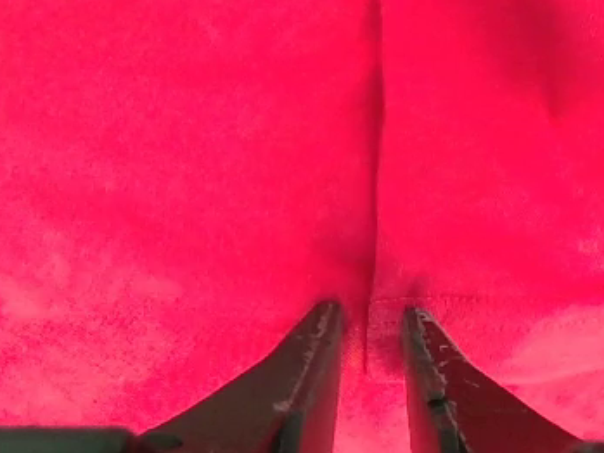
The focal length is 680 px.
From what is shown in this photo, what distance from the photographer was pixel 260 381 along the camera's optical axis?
0.10m

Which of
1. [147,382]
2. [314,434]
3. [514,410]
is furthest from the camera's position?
[147,382]

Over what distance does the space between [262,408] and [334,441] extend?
0.08 m

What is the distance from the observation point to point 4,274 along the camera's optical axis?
0.15 m

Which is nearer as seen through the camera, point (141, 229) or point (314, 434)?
point (314, 434)

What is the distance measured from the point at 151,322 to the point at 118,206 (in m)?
0.03

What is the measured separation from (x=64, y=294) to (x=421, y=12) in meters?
0.10

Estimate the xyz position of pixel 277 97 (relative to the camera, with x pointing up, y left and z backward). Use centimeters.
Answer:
(2.6, 0.5, -13.7)

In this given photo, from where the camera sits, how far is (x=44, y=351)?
6.19 inches

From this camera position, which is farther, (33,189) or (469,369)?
(33,189)

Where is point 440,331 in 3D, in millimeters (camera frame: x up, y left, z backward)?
(-20, -27, -128)

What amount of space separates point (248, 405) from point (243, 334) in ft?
0.20

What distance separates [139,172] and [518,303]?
0.280 feet

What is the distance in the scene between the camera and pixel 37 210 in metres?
0.14

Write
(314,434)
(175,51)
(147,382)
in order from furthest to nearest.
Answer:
(147,382)
(175,51)
(314,434)

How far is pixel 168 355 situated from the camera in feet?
0.51

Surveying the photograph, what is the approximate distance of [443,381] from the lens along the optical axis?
0.10m

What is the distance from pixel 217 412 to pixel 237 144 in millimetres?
66

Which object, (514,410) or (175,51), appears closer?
(514,410)

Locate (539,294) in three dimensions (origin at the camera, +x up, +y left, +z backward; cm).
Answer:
(-1.5, -5.3, -14.5)

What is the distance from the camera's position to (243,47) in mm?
133

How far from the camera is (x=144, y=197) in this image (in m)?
0.14

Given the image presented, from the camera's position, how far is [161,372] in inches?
6.18
